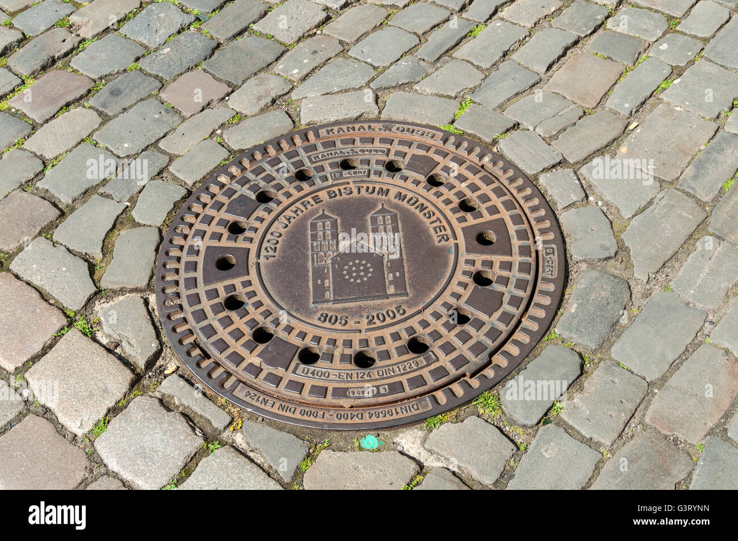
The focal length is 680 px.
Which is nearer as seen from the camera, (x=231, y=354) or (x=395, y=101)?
(x=231, y=354)

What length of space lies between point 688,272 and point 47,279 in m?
3.26

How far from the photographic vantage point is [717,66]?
4188 mm

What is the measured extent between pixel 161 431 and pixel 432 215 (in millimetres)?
1703

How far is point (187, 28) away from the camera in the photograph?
485 centimetres

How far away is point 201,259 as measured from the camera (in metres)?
3.51

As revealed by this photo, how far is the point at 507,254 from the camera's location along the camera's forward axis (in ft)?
11.1

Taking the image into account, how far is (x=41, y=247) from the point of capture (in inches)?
145

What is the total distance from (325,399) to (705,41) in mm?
3400

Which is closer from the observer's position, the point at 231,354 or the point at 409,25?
the point at 231,354

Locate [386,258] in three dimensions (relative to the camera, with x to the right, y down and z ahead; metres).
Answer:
(0.09, -0.06, 3.40)

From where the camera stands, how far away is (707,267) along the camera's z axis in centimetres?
332

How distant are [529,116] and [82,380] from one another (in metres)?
2.86

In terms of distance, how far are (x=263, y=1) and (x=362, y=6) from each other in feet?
2.43

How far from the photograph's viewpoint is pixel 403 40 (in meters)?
4.60

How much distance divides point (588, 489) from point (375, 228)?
160 centimetres

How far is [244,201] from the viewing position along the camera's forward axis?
373cm

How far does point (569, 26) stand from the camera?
14.9 ft

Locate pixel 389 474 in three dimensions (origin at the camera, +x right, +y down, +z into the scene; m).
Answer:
(0.09, 0.84, 2.78)

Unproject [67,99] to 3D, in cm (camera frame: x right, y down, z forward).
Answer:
(-198, -113, 445)
